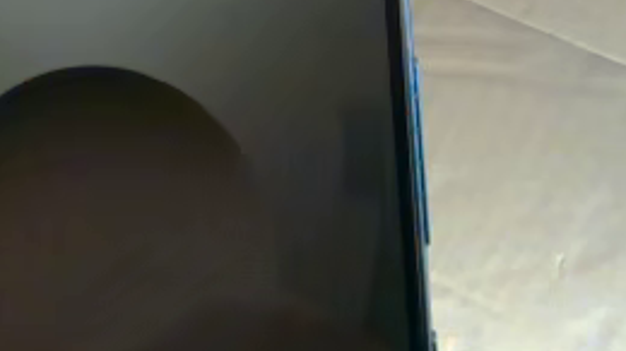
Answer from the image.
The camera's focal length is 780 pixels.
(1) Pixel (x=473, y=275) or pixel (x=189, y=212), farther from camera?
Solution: pixel (x=473, y=275)
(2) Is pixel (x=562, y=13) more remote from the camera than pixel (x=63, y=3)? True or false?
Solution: True
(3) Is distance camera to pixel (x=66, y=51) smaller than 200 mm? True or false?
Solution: True
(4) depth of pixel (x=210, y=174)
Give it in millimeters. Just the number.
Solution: 86
